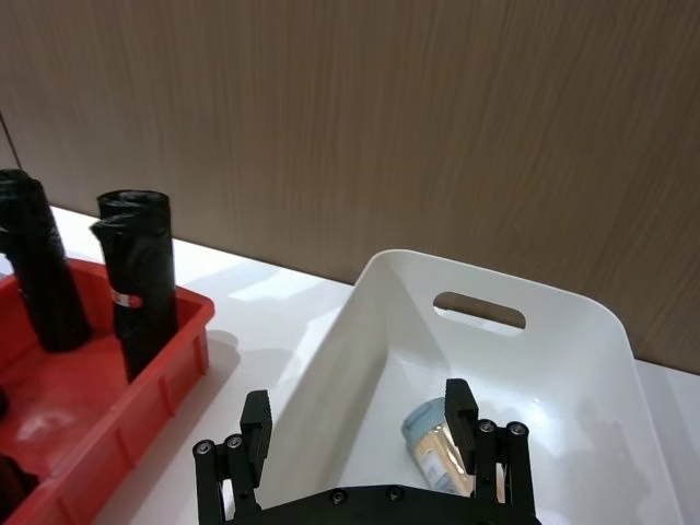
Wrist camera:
(1) Find the distance between the white box at x=569, y=361 and the camera. (Unit: centimetres)
Solution: Roughly 35.0 cm
(2) Find the distance between the spot at pixel x=683, y=406 and the camera. (Unit: centimetres)
Solution: Roughly 40.4 cm
(3) Find the distance between the spot at pixel x=526, y=70 and the camera. (Unit: centimetres)
Solution: Roughly 34.0 cm
(4) Find the distance between the spot at pixel x=283, y=237 and the camera. (Unit: centimetres)
Solution: Roughly 50.7 cm
(5) Find the distance between the spot at pixel x=349, y=32 and the camera. (Unit: centimetres)
Solution: Roughly 36.5 cm
